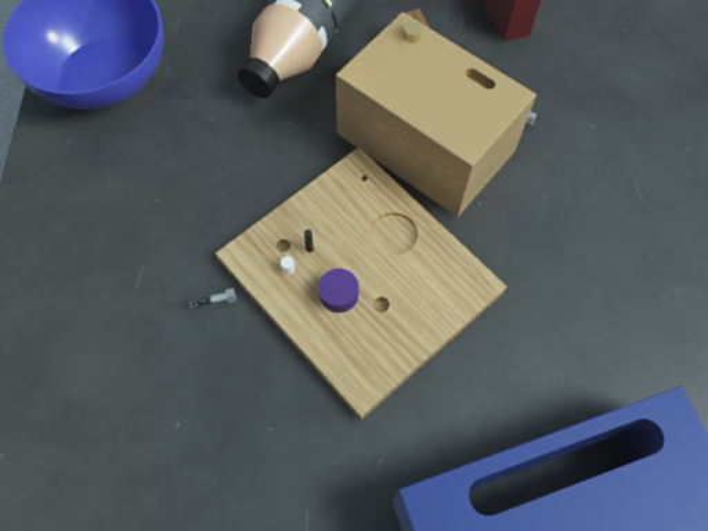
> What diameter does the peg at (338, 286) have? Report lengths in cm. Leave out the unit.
2.8
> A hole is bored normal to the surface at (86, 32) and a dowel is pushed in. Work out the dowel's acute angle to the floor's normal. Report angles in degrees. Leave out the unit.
45
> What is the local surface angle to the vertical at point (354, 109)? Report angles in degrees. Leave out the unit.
0
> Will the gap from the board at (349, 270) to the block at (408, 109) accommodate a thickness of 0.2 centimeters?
yes
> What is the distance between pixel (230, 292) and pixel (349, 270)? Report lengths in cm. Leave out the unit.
8.4
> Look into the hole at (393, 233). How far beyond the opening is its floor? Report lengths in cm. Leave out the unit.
0.4
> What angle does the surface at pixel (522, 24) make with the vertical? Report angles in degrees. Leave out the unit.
0
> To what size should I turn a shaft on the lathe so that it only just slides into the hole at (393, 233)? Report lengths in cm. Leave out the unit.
3.5
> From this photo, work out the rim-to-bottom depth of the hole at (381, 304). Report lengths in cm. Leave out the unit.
0.8
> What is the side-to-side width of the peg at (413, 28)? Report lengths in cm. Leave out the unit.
1.3
